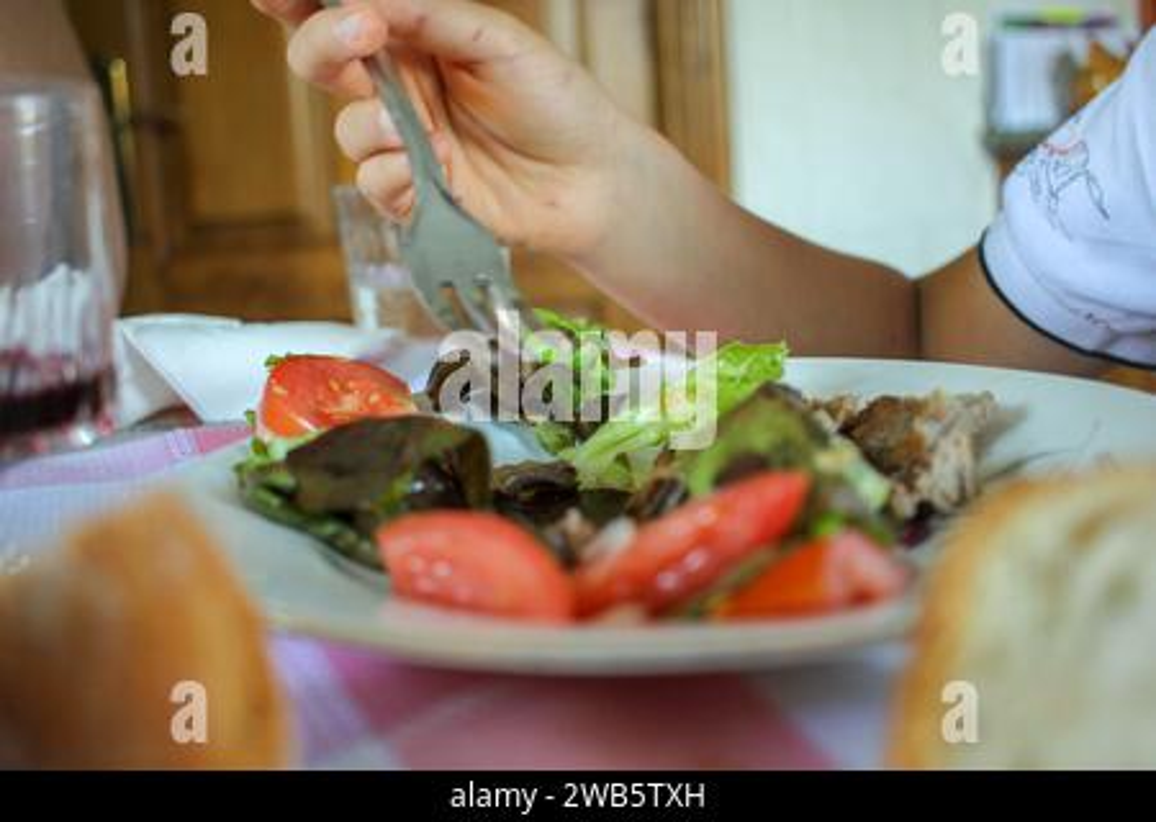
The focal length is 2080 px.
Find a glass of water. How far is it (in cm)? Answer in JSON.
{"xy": [378, 271], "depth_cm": 102.5}
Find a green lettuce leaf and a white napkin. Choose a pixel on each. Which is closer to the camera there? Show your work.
Green lettuce leaf: at (674, 417), depth ≈ 62.1 cm
White napkin: at (237, 360), depth ≈ 79.0 cm
Compare the depths: 62.1 < 79.0
Answer: green lettuce leaf
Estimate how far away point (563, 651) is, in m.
0.420
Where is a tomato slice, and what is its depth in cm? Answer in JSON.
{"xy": [694, 545], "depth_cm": 45.1}
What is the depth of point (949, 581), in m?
0.408
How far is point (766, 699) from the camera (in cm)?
45.8
